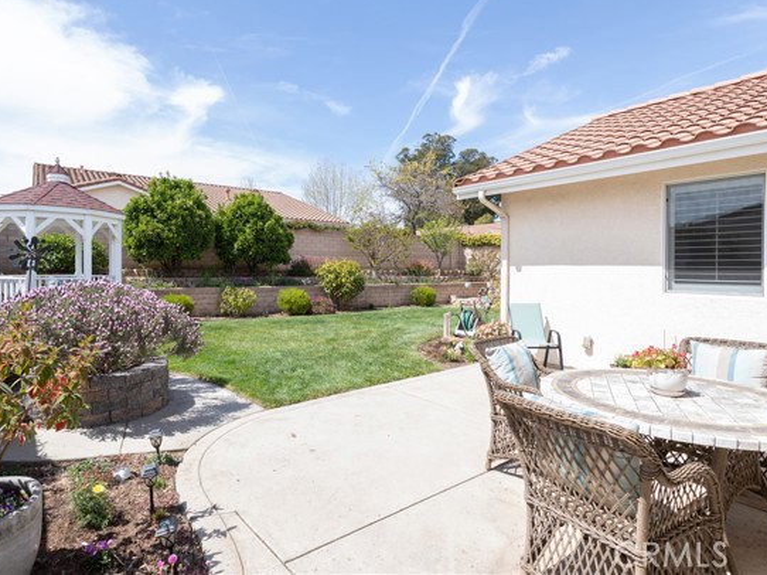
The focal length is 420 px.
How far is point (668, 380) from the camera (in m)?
2.978
